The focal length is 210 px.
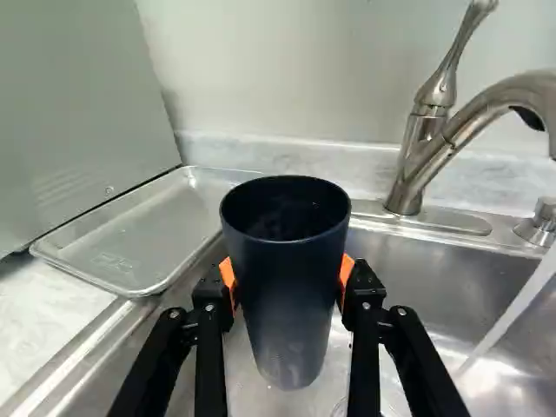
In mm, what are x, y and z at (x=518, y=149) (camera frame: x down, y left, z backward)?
(-113, -396, -340)

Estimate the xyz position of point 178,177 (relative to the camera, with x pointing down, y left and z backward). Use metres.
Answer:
(-0.089, 0.246, -0.478)

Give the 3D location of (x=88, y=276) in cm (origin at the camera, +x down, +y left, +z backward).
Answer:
(7.6, 24.7, -25.6)

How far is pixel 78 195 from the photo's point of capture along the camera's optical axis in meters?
0.314

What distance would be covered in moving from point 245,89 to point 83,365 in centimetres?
47.6

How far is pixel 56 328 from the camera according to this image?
0.202 m

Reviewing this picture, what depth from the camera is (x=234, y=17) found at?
36.6 centimetres

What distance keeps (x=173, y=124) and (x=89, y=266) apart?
1.283 ft

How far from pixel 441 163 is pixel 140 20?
1.752 feet

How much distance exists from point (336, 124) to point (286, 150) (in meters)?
0.113

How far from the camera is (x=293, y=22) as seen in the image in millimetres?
345

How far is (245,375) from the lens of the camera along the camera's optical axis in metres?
0.335

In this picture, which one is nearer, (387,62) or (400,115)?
(387,62)

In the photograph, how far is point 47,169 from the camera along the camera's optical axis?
273 millimetres

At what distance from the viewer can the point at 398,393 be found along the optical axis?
0.309 metres

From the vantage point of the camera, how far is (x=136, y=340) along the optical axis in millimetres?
210

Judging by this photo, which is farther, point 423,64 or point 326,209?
point 423,64

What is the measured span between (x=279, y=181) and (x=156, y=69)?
51.1 centimetres

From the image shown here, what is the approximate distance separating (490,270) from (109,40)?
67.8 cm

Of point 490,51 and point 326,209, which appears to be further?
point 490,51

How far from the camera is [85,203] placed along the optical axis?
1.063 feet

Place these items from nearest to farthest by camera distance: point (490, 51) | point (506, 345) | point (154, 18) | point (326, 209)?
point (326, 209) → point (490, 51) → point (506, 345) → point (154, 18)

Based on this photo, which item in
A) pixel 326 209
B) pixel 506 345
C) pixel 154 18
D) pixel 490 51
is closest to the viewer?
pixel 326 209
